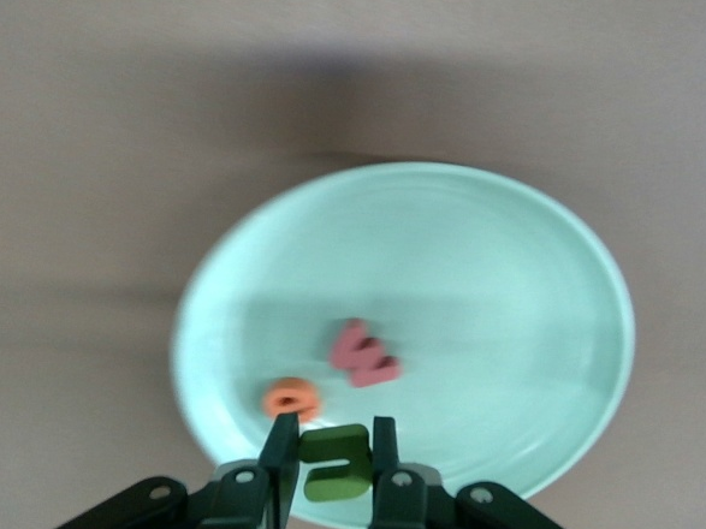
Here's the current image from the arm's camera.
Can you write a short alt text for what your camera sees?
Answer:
A robot gripper holds a green piece over a pale turquoise plate with a pink piece and an orange piece on it.
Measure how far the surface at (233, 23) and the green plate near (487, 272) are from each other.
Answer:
approximately 0.140m
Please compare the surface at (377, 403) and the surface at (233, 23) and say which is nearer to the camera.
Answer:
the surface at (233, 23)
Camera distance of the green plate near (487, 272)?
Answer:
approximately 0.203m
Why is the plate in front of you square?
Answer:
It isn't square; it's round.
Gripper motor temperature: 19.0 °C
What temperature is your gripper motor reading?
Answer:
19.0 °C
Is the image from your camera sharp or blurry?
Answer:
The image is somewhat blurry, with soft edges throughout.
